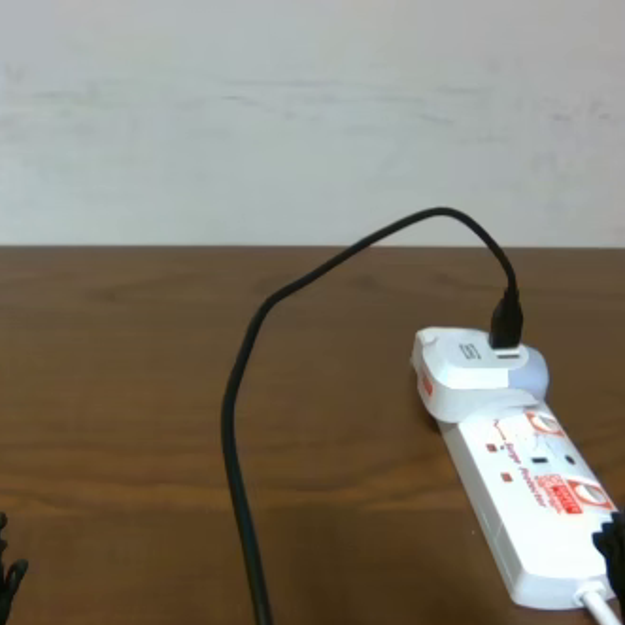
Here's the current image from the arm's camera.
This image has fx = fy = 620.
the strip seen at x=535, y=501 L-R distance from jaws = 118 millimetres right
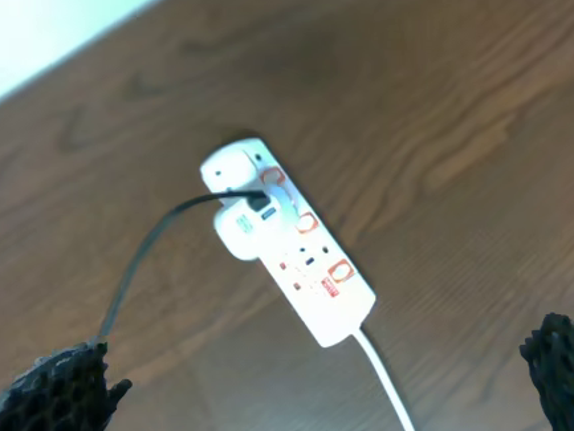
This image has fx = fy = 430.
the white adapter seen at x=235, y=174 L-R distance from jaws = 65 millimetres left
